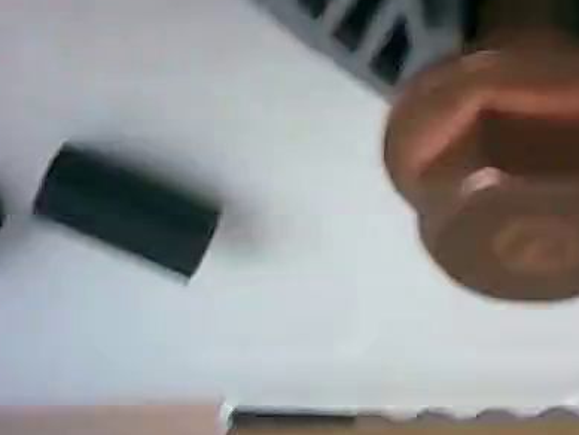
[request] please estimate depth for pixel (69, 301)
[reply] 238 millimetres.
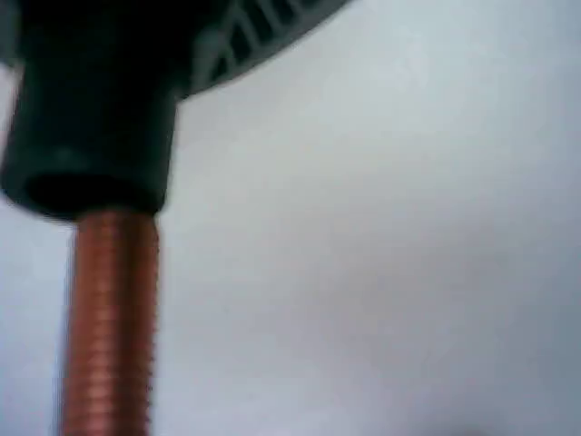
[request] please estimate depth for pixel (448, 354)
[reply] 231 millimetres.
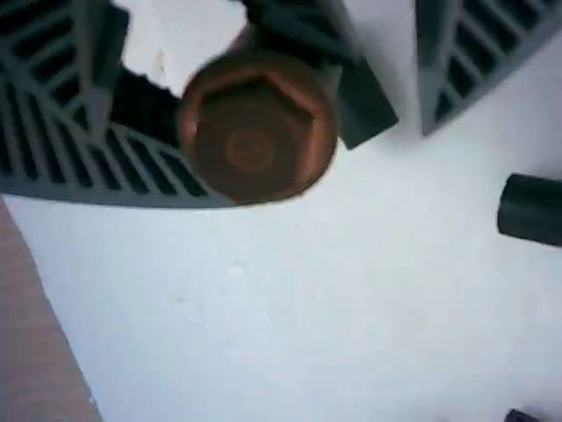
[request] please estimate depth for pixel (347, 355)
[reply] 257 millimetres.
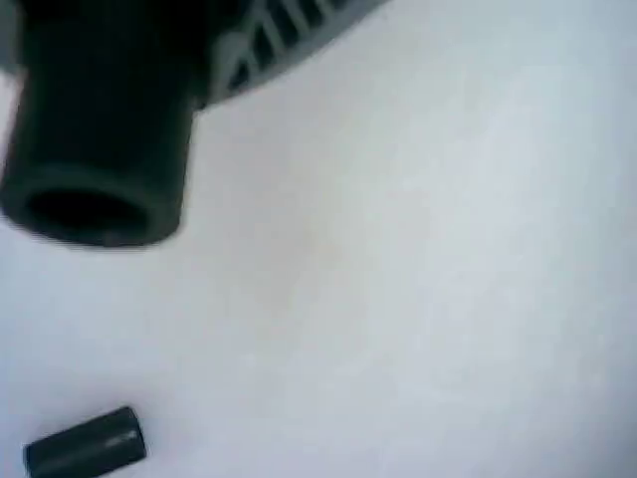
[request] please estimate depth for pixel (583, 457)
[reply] 231 millimetres.
